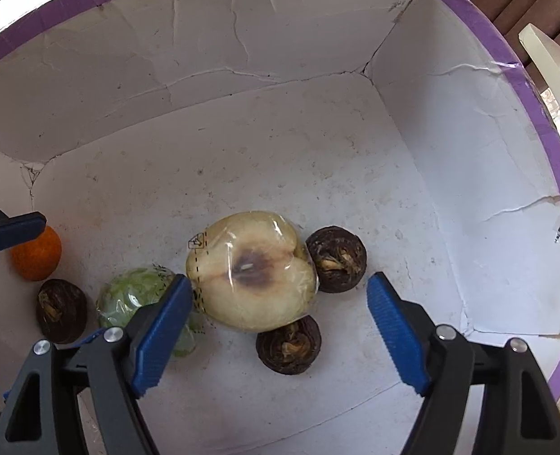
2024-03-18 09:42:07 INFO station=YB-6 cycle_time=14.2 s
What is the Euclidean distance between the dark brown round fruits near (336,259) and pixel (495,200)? 115 mm
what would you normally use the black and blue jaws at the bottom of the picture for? gripping and picking things up
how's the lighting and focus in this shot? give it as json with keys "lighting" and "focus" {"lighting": "bright enough to see clearly", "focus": "mostly sharp"}
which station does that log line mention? the log line gives the station as YB-6.
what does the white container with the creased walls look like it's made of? it looks like it's made of cardboard or stiff paper.
